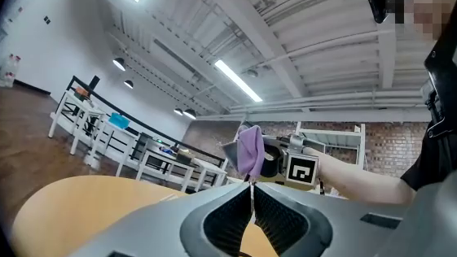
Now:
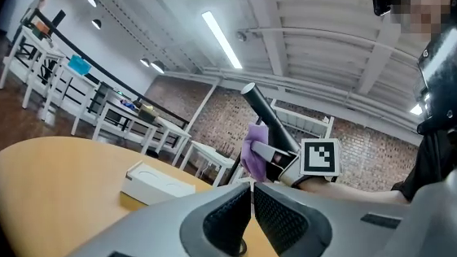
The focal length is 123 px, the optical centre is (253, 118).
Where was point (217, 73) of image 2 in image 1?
[243, 110]
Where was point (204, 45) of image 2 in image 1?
[225, 88]
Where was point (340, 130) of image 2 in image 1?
[377, 135]
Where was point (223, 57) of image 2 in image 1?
[244, 94]
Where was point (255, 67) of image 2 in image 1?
[275, 96]
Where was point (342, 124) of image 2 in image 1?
[378, 128]
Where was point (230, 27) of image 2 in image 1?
[241, 67]
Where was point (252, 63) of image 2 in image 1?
[270, 93]
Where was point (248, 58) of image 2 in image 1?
[265, 90]
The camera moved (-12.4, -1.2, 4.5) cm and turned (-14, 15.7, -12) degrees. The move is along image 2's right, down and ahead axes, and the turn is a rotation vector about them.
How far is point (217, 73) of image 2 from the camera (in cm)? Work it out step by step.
Same point in image 1: (243, 110)
Lens distortion: small
Without the rotation = (243, 110) rotated by (14, -15.7, 12) degrees = (212, 71)
Shift in x = 212 − 217 = -5 px, too small to triangulate
Depth ≈ 322.3 cm
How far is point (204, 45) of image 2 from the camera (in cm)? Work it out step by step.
Same point in image 1: (225, 88)
Lens distortion: too large to triangulate
Depth ≈ 261.4 cm
